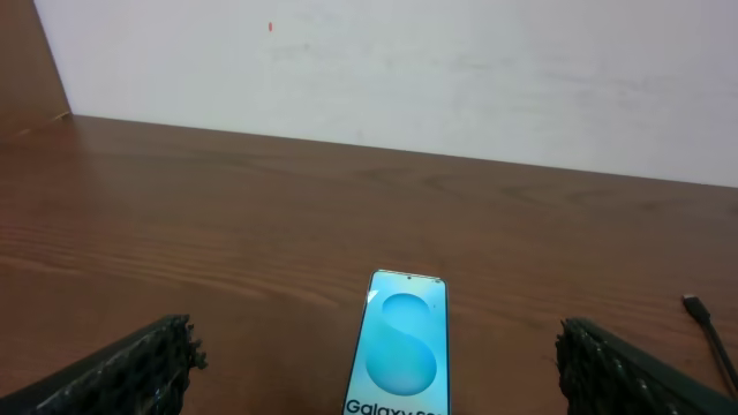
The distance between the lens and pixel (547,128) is 57.9 centimeters.
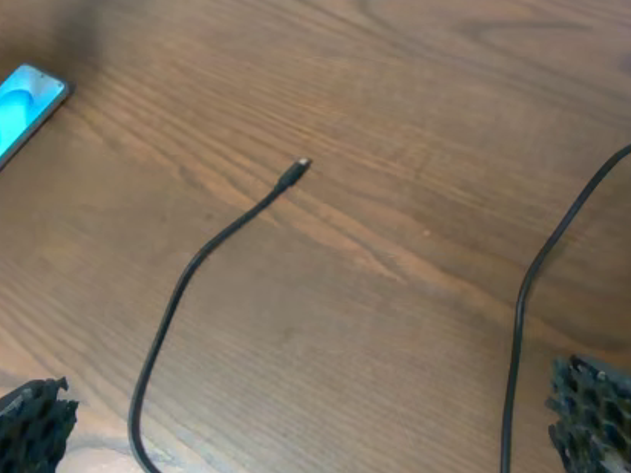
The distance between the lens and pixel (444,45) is 44.2 centimeters.
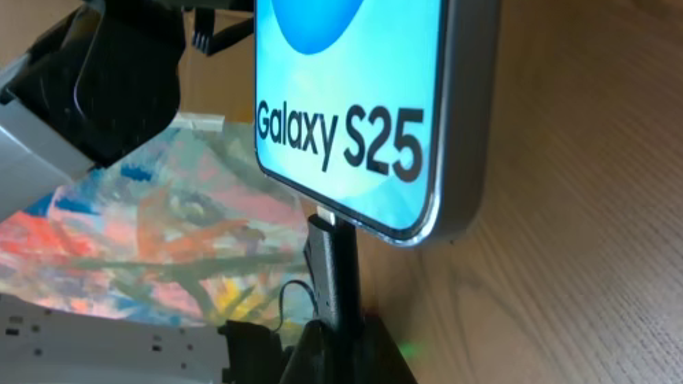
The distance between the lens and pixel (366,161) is 7.2 centimeters.
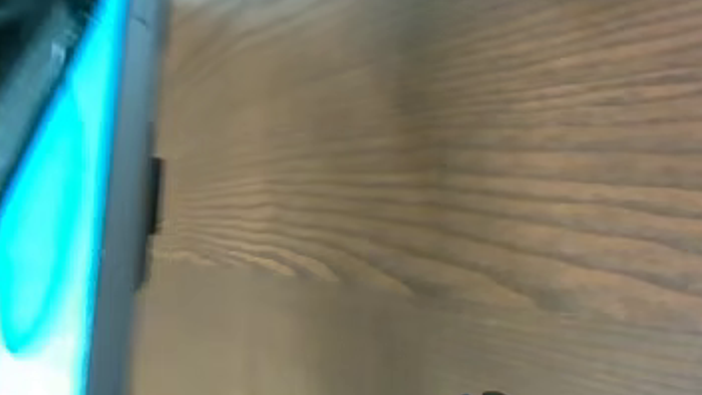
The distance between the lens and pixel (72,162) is 11.1 centimeters.
